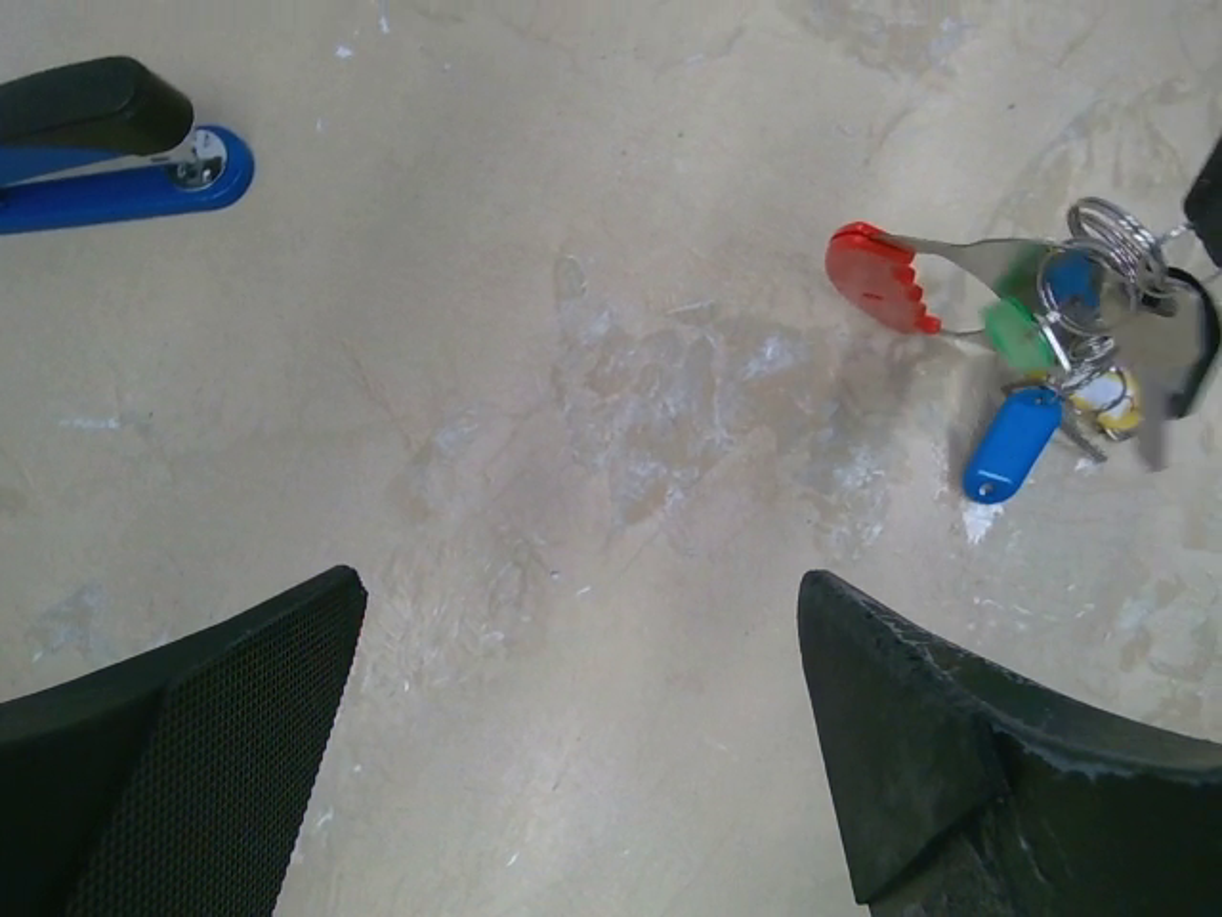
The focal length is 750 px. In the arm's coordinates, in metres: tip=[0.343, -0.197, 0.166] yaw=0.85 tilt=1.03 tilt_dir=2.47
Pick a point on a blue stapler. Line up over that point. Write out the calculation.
Blue stapler: pixel (104, 144)
Spot straight below the gripper: (625, 600)
Offset right in the picture ≈ -0.194 m
Offset up in the picture ≈ 0.169 m
Picture right, in the arm's axes = (cos(yaw), sin(yaw)) = (cos(0.85), sin(0.85)) = (0.660, 0.751)
Picture up, in the arm's axes = (-sin(yaw), cos(yaw)) = (-0.751, 0.660)
Move = offset right × picture right + offset up × picture up = -0.194 × (0.660, 0.751) + 0.169 × (-0.751, 0.660) = (-0.255, -0.034) m
New position = tip + move = (0.343, -0.197) + (-0.255, -0.034) = (0.088, -0.231) m
Distance to move = √((-0.255)² + (-0.034)²) = 0.257 m
Lined up already (within 0.02 m)? 0.257 ≥ 0.02, so no
